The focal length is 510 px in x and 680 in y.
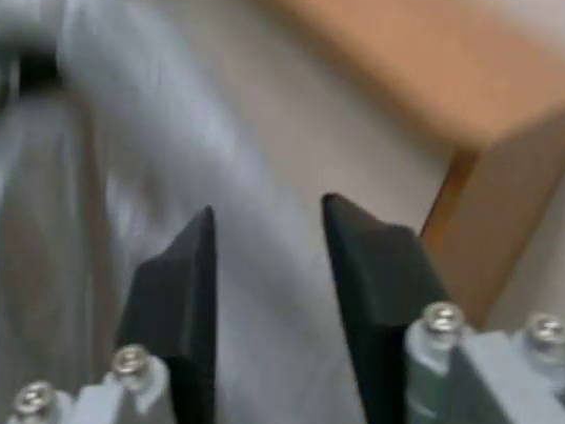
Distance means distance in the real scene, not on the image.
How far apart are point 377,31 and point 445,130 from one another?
9.6cm

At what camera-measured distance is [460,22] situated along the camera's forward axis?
508 millimetres

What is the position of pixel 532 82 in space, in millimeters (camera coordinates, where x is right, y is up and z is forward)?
(214, 84, 453)

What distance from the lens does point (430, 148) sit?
0.355m

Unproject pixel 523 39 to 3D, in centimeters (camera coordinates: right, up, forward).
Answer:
(25.2, 13.6, 55.1)

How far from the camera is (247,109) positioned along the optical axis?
46.2cm

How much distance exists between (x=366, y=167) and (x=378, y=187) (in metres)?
0.014

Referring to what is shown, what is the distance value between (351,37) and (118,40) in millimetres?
196

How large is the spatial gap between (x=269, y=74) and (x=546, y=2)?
354 millimetres

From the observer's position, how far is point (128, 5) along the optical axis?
233 millimetres

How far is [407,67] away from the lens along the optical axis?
1.211ft

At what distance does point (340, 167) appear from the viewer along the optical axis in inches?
16.16

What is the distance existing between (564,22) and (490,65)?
20.2 centimetres

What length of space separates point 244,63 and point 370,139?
0.133m

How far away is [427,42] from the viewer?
0.428 m

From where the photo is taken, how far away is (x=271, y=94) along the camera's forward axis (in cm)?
44.0

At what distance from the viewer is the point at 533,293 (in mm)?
665

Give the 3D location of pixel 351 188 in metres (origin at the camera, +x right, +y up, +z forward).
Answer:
(0.053, 0.014, 0.406)
